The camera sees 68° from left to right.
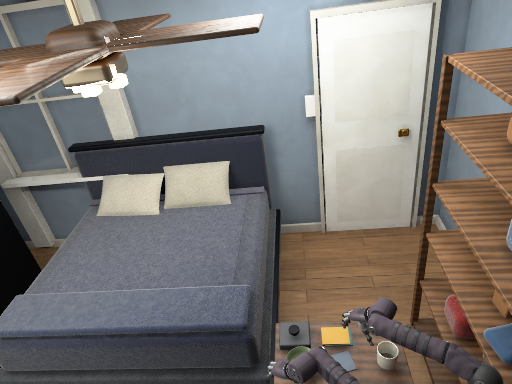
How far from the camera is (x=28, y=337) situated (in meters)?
2.33

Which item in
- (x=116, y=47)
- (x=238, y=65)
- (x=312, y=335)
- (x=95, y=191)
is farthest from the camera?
(x=95, y=191)

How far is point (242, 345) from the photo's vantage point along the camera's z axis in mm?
2136

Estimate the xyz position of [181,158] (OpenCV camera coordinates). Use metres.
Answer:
(-0.663, -0.298, 3.364)

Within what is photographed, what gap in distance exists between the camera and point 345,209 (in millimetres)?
3690

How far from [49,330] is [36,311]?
0.23 m

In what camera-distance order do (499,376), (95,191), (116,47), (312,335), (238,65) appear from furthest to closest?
(95,191) → (238,65) → (312,335) → (116,47) → (499,376)

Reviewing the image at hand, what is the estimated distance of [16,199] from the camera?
386.8 centimetres

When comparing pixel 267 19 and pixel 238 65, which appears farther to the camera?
pixel 238 65

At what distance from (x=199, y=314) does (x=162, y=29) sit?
5.063 ft

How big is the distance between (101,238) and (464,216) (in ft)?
8.57

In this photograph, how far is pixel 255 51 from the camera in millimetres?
3021

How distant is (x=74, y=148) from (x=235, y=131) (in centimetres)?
148.1

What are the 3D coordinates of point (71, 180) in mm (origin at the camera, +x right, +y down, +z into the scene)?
(-1745, -109, 3573)

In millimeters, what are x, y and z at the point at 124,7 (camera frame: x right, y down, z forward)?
(-1014, -1422, 2913)

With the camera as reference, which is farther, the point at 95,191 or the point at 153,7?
the point at 95,191

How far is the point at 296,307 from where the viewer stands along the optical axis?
10.160ft

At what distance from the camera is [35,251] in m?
4.25

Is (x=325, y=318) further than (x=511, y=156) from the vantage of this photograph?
Yes

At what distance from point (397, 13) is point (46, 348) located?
324.3 cm

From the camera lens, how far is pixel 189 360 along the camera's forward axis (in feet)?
7.37

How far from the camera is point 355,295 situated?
10.237ft

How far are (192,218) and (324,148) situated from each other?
51.47 inches
